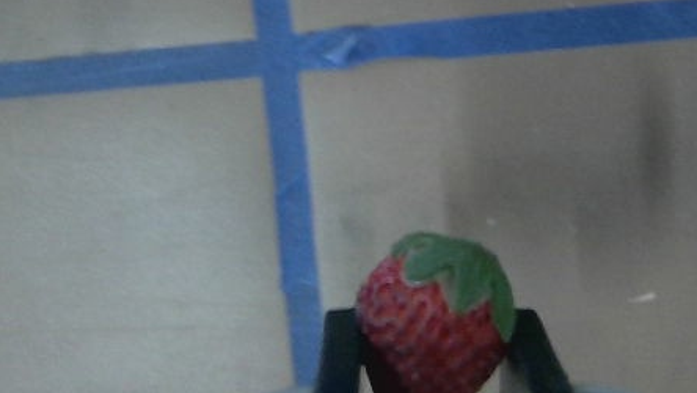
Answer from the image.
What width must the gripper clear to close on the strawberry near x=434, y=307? About 2.9 centimeters.
